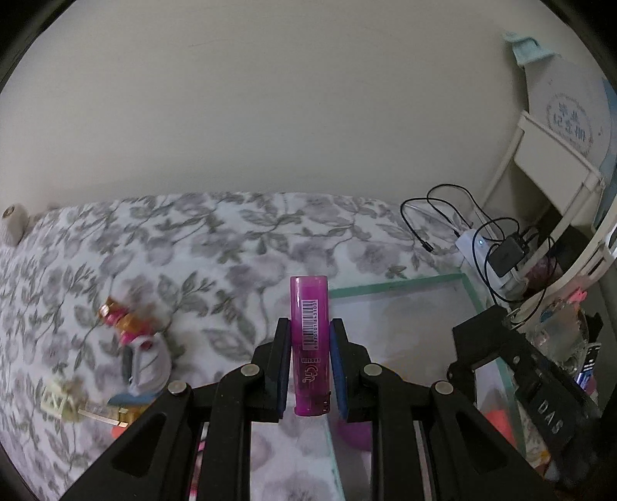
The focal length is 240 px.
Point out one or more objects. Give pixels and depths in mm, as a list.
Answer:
- upright purple lighter [309,343]: 114 mm

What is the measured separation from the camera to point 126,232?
289 millimetres

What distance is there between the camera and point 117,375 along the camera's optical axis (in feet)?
0.558

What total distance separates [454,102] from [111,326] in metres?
0.608

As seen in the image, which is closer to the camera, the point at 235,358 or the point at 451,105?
the point at 235,358

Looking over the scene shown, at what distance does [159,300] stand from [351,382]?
0.244 metres

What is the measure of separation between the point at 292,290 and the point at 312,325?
0.067 feet

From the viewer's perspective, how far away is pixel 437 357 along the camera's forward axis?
22.6cm

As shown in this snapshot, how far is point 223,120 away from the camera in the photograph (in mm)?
299

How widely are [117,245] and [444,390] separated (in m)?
0.400

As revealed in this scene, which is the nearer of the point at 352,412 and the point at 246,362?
the point at 352,412

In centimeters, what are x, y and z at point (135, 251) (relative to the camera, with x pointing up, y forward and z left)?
(2.0, 27.0, 24.3)

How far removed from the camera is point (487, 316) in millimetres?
141

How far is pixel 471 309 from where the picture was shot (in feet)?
0.851

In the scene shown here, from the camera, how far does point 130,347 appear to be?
15.6cm

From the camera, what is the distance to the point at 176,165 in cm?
33.8

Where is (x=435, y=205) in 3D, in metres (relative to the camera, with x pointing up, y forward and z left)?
(0.118, 0.410, -0.254)
